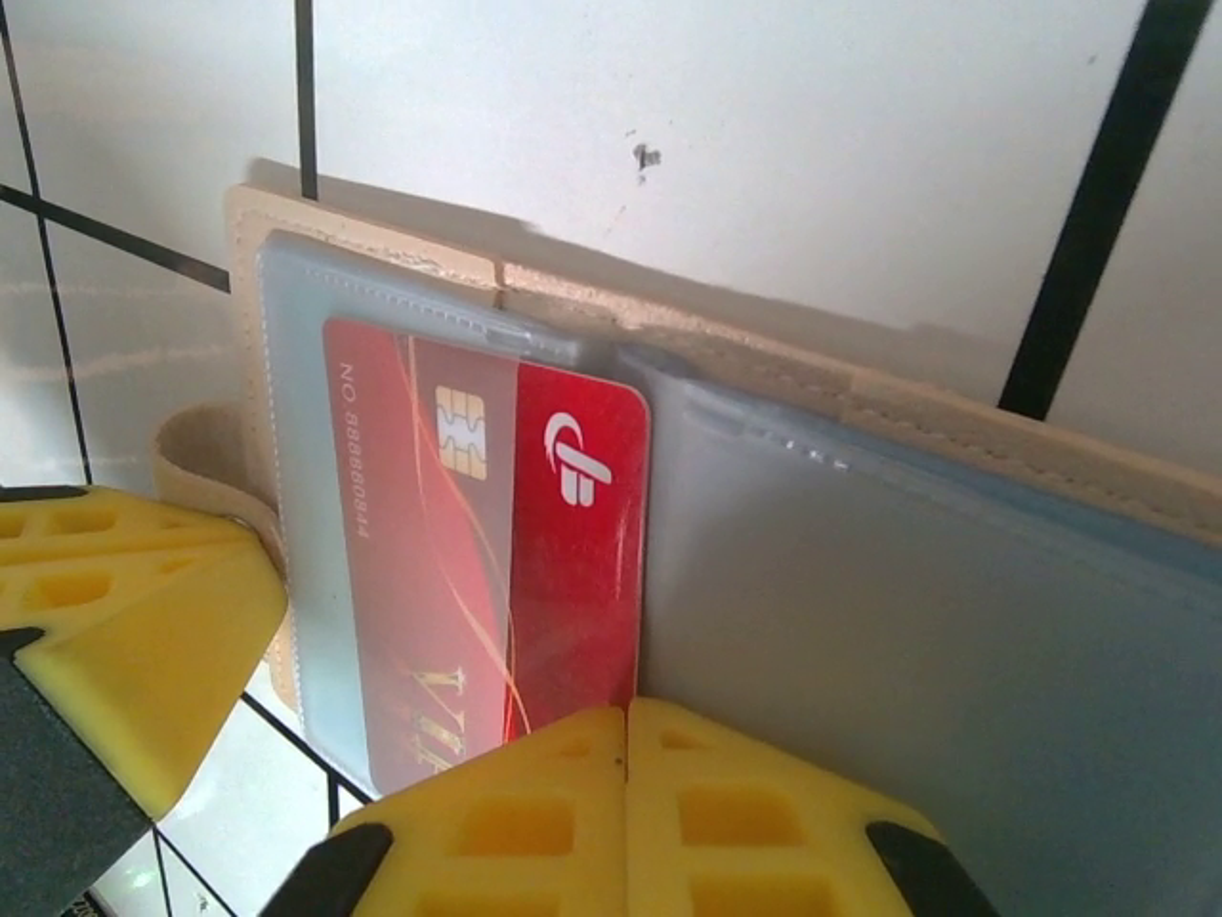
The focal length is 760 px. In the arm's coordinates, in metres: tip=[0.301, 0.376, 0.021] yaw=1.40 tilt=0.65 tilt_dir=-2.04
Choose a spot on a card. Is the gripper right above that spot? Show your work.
Card: at (499, 554)
Spot straight below the gripper: (662, 713)
Error right in the image ≈ -0.020 m
Error up in the image ≈ 0.021 m
Image right, in the arm's axes = (cos(yaw), sin(yaw)) = (cos(1.40), sin(1.40)) = (0.170, 0.985)
Image up, in the arm's axes = (-sin(yaw), cos(yaw)) = (-0.985, 0.170)
Move = error right * image right + error up * image up = -0.020 * (0.170, 0.985) + 0.021 * (-0.985, 0.170) = (-0.024, -0.016) m
Target = tip + move = (0.301, 0.376) + (-0.024, -0.016) = (0.277, 0.360) m
Distance to move = sqrt((-0.024)^2 + (-0.016)^2) = 0.029 m
Lined up (within 0.02 m)? 0.029 >= 0.02, so no
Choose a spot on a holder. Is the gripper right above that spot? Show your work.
Holder: at (917, 631)
Spot straight below the gripper: (662, 713)
Error right in the image ≈ 0.031 m
Error up in the image ≈ 0.025 m
Image right, in the arm's axes = (cos(yaw), sin(yaw)) = (cos(1.40), sin(1.40)) = (0.170, 0.985)
Image up, in the arm's axes = (-sin(yaw), cos(yaw)) = (-0.985, 0.170)
Move = error right * image right + error up * image up = 0.031 * (0.170, 0.985) + 0.025 * (-0.985, 0.170) = (-0.019, 0.035) m
Target = tip + move = (0.301, 0.376) + (-0.019, 0.035) = (0.282, 0.411) m
Distance to move = sqrt((-0.019)^2 + 0.035^2) = 0.040 m
Lined up (within 0.02 m)? 0.040 >= 0.02, so no
